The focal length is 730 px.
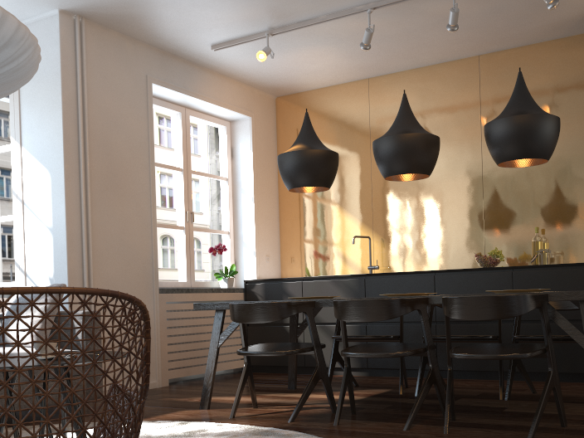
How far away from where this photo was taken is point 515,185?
253 inches

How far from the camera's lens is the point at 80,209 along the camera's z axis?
535cm

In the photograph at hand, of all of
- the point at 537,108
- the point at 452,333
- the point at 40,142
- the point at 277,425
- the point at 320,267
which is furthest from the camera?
the point at 320,267

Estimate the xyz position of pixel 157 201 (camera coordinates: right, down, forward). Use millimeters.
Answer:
(-9332, -1152, 51143)

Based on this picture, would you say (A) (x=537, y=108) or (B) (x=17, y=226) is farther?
(B) (x=17, y=226)

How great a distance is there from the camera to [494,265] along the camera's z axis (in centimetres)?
597

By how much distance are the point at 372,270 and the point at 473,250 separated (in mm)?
993

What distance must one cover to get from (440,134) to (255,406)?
11.2ft

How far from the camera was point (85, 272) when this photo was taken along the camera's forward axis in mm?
5282

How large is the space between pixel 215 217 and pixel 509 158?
50349 mm

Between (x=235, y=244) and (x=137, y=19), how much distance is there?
8.23 feet

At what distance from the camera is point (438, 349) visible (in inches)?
233

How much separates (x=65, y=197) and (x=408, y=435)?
3.05 meters

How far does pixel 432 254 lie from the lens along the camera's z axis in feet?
22.2

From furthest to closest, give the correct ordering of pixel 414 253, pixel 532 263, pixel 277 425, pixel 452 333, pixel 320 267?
pixel 320 267 > pixel 414 253 > pixel 532 263 > pixel 452 333 > pixel 277 425

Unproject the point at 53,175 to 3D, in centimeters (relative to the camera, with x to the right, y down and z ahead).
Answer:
(-171, -31, 532)

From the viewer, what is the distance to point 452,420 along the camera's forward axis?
12.7 feet

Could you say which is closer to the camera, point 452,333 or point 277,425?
point 277,425

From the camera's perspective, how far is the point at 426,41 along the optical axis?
6325 mm

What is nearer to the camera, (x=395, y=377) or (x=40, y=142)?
(x=40, y=142)

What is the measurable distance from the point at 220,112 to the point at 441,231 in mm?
2370

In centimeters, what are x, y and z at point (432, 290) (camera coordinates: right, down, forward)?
(115, 59, 600)

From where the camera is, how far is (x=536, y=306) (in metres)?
3.44
